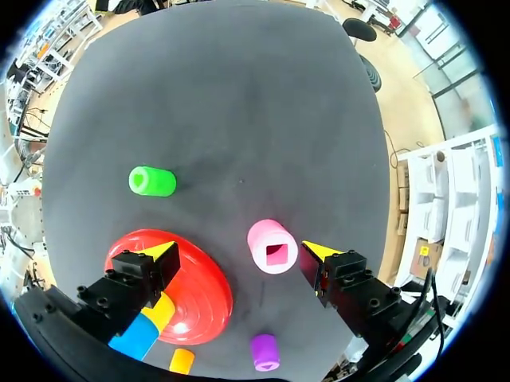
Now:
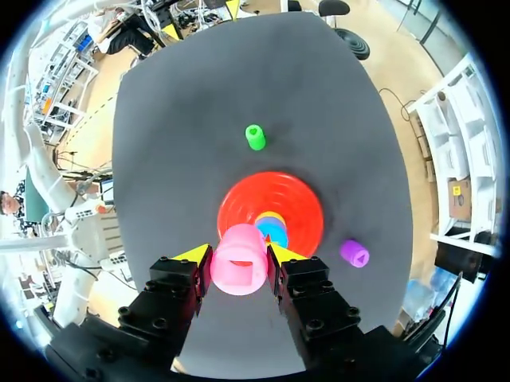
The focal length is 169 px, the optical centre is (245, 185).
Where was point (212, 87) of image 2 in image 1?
[147, 79]
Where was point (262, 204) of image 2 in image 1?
hidden
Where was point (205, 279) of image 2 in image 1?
on the gripper
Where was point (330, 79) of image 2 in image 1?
[321, 104]
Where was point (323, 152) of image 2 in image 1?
hidden
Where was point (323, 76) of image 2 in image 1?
[313, 96]
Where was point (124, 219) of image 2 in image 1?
[47, 215]
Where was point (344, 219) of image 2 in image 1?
[264, 315]
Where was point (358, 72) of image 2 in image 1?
[369, 107]
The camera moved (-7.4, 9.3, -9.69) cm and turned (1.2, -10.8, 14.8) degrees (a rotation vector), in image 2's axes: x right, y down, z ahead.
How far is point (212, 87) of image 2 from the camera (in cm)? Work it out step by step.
Same point in image 1: (147, 79)
Lens distortion: too large to triangulate
Depth by eye ≈ 30.8 cm
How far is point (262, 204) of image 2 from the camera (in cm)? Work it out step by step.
Same point in image 1: hidden, so can't triangulate
Depth by eye ≈ 25.2 cm
